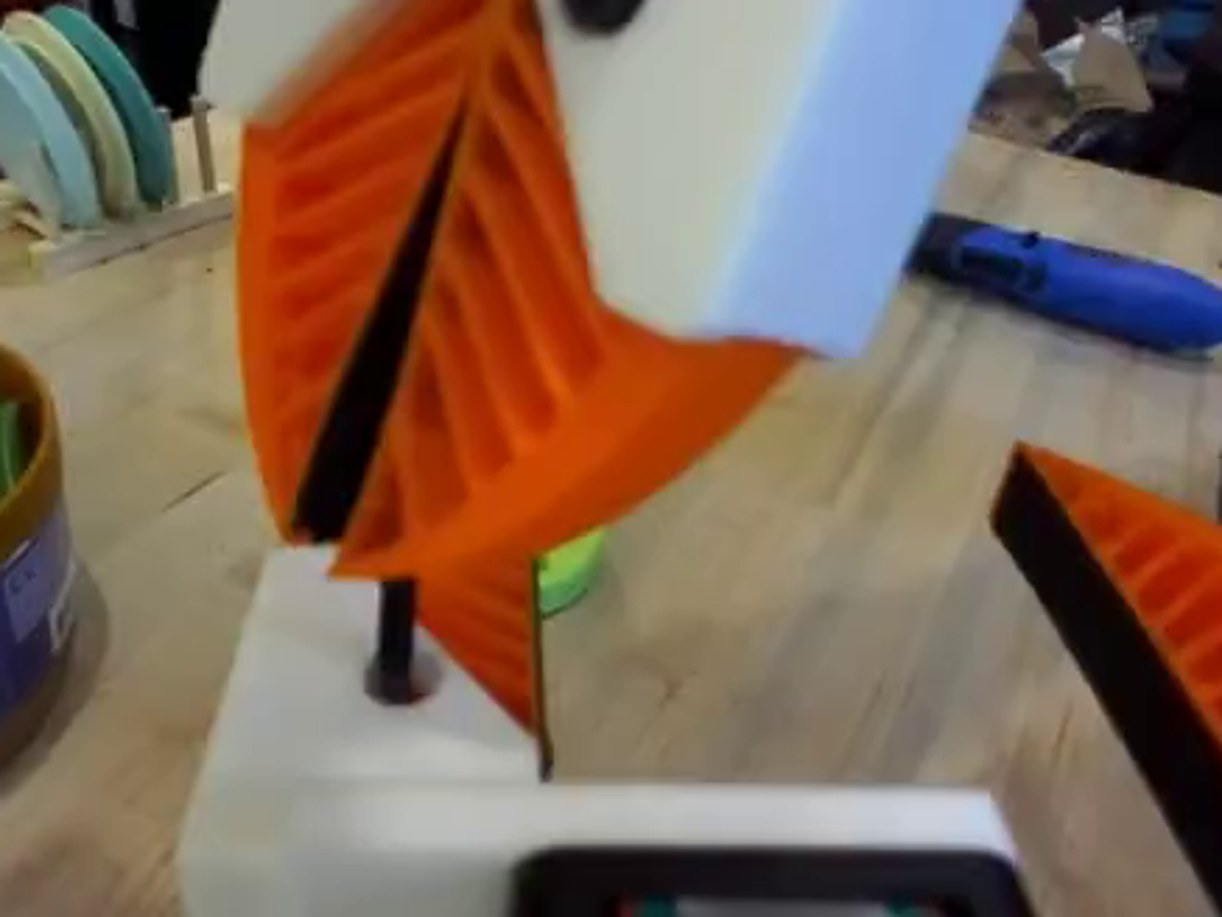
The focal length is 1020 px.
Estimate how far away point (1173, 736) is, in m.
0.095
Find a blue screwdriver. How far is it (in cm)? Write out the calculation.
Pixel: (1136, 300)
Opposite edges: (1082, 325), (1104, 252)
Size in the image = √((1104 - 1082)² + (325 - 252)²) = 76 px
Physical size ≈ 4.3 cm
Distance from the camera = focal length × physical size / size in the image = 1020 × 4.3 / 76 = 57.7 cm
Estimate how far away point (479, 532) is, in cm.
12.8
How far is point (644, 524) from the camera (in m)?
0.433
